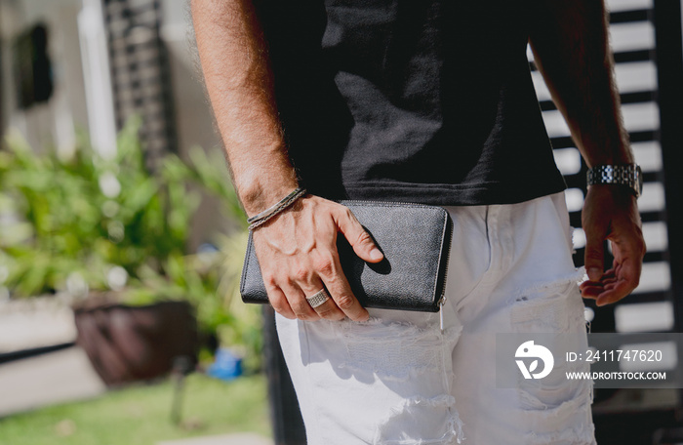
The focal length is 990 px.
The black leather wallet at pixel [400, 262] has a depth from the camera of 923 mm.
The vector from the beaded bracelet at pixel [275, 209] to the black leather wallet at pixel [400, 262] has a length of 127 mm.
From where the picture was taken, the wristwatch is about 1135 mm away.
distance from the wristwatch at pixel [618, 176] to the point at [259, 204] is roughly 451 mm
The beaded bracelet lies at roughly 916 mm from the camera.
The estimated distance from the point at [574, 17] to the point at [514, 195] is 270 mm.
The distance between the lens and the point at [514, 195] is 981 mm.
The z-distance from the camera to the point at [574, 17] is 1126 mm.
